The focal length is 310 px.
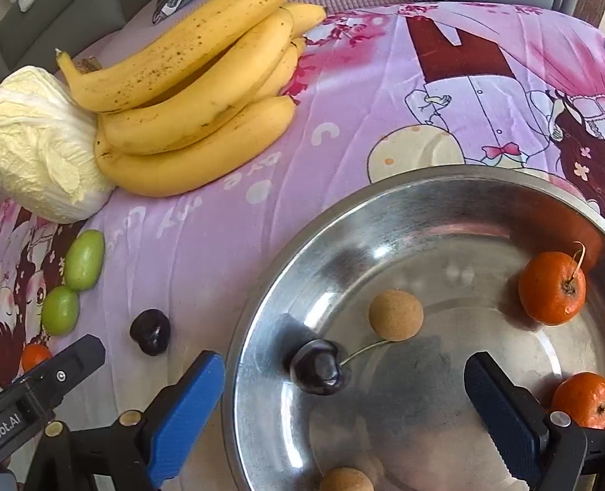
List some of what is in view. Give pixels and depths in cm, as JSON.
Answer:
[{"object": "dark cherry", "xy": [318, 366], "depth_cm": 14.1}]

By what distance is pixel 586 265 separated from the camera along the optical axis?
0.376 feet

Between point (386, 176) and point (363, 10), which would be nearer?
point (386, 176)

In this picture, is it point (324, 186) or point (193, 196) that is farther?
point (193, 196)

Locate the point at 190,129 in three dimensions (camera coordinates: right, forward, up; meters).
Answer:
(-0.077, 0.190, 0.078)

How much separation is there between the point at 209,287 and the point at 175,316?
3.4 cm

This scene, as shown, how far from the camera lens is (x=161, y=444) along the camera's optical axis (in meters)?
0.062

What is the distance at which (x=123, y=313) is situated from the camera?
0.211 m

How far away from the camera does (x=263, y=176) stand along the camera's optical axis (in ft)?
0.686

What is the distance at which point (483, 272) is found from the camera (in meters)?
0.146

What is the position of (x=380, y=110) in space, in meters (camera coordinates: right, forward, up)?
(0.053, 0.203, 0.098)

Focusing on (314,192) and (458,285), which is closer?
(458,285)

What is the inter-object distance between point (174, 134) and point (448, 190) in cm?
17.6

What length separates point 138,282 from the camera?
215 mm

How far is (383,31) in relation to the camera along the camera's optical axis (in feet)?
0.790

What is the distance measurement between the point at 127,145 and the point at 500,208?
246mm

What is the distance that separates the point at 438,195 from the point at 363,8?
0.289m

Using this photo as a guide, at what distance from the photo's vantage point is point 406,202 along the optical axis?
14.6cm
